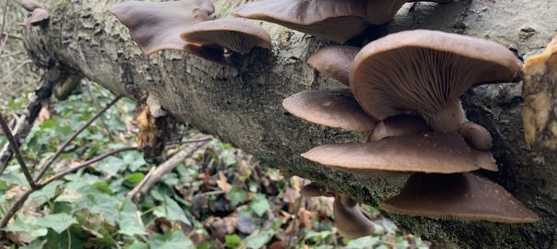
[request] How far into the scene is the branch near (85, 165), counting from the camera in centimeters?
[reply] 68.3
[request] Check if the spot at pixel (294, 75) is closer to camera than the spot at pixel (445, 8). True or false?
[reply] False
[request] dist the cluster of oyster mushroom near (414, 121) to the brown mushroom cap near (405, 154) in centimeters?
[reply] 4.2
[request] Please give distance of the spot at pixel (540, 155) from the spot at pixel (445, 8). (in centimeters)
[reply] 10.4
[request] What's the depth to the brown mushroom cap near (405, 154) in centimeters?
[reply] 34.7
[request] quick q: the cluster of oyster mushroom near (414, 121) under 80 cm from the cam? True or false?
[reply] True
